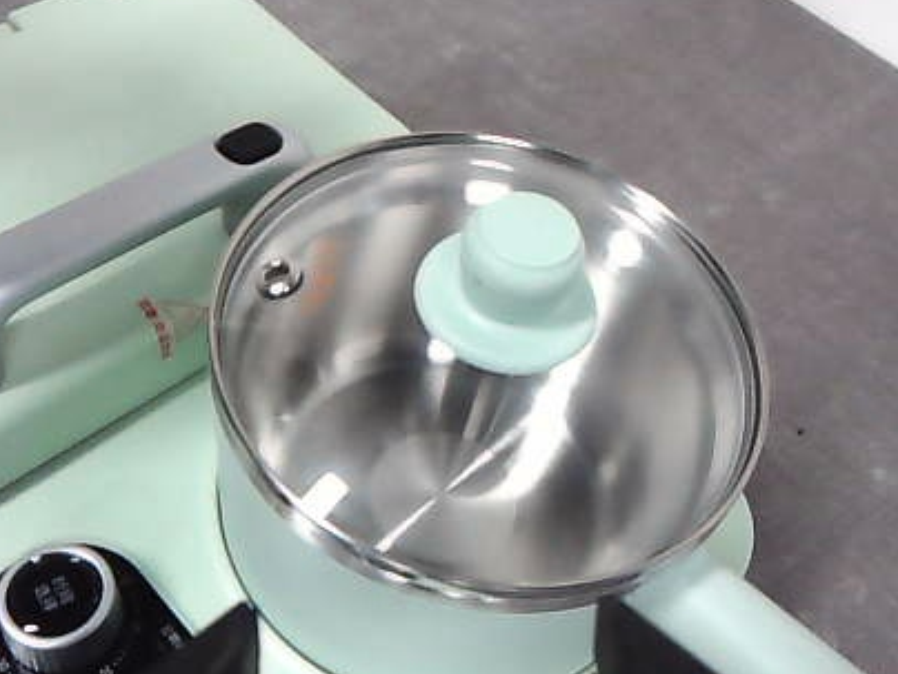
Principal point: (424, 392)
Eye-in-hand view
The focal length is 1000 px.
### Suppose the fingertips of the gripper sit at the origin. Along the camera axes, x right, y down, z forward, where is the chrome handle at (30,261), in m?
(-0.116, -0.068, 0.170)

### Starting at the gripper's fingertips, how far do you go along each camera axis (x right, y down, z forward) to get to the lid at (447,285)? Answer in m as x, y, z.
(0.005, -0.057, 0.134)

